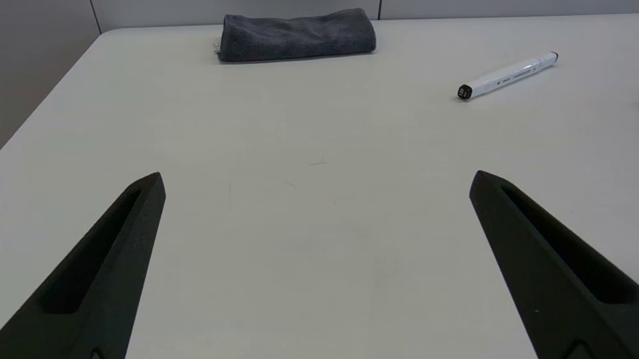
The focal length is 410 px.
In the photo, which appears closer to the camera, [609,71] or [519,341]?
[519,341]

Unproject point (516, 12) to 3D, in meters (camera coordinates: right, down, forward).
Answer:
(0.298, -0.253, 0.653)

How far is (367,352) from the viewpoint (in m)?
0.207

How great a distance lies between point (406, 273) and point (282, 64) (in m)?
0.334

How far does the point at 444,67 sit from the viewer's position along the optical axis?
0.501 metres

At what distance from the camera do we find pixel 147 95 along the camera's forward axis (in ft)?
1.422

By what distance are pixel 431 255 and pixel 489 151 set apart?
141 millimetres

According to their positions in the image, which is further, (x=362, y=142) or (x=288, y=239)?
(x=362, y=142)

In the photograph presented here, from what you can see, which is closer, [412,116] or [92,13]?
[412,116]

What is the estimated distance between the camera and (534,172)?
33.2cm

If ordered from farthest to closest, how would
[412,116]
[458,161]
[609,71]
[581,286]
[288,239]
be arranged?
1. [609,71]
2. [412,116]
3. [458,161]
4. [288,239]
5. [581,286]

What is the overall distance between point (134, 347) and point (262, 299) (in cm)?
7.3

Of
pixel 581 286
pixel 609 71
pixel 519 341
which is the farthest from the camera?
pixel 609 71

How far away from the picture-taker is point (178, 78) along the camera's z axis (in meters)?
0.469

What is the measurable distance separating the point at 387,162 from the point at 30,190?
0.941 ft

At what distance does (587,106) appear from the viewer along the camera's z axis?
0.422 meters

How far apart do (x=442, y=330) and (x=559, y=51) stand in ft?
1.523

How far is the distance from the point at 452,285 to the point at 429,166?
0.393 feet

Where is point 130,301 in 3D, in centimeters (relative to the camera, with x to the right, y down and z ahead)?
(-4.2, 2.7, 8.6)

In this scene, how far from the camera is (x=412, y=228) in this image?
0.281 meters

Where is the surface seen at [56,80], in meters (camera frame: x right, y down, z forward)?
(-0.412, -0.155, 0.617)

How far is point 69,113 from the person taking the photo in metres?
0.406

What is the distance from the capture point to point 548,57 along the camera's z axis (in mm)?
483
